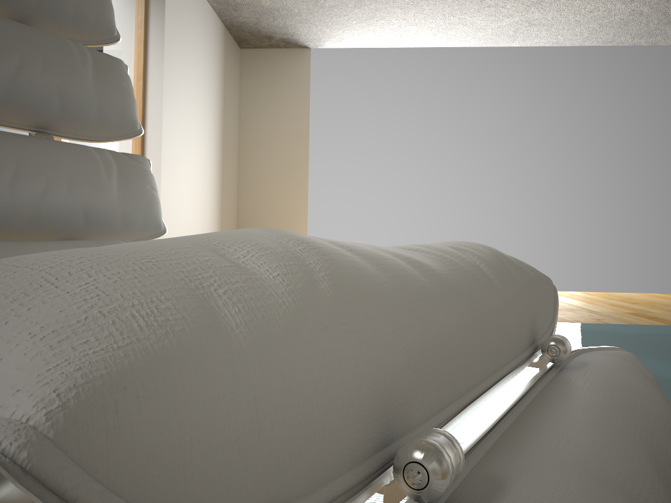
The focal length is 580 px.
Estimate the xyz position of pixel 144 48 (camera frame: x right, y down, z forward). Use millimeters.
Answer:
(-1290, -1252, 3924)

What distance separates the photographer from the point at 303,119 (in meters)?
5.98

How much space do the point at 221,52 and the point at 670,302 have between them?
4.38 metres

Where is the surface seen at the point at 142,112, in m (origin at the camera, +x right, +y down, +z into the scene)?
(-1.30, -0.82, 3.91)

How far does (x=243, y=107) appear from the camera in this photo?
19.8 ft

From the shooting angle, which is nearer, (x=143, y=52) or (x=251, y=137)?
(x=143, y=52)

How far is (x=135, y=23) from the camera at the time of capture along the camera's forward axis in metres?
3.82

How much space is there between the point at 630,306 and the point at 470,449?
455 centimetres

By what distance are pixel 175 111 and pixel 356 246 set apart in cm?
416

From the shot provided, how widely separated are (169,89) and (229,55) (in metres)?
1.72

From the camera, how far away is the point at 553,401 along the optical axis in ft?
1.13

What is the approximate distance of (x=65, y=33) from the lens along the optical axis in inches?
33.3

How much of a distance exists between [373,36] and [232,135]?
5.53ft

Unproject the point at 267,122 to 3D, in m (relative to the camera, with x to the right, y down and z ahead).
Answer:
(-0.71, -1.15, 6.01)

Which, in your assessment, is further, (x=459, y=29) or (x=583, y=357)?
(x=459, y=29)

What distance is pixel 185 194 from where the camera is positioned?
4407mm

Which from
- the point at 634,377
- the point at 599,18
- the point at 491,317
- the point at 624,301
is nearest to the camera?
the point at 491,317

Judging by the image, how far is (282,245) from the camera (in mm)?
213

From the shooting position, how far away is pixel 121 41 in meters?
3.63

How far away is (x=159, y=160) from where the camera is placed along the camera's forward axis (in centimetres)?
392

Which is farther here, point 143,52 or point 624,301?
point 624,301

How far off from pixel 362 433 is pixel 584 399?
215 mm

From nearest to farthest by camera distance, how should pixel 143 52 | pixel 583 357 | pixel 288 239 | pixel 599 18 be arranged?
pixel 288 239 < pixel 583 357 < pixel 143 52 < pixel 599 18
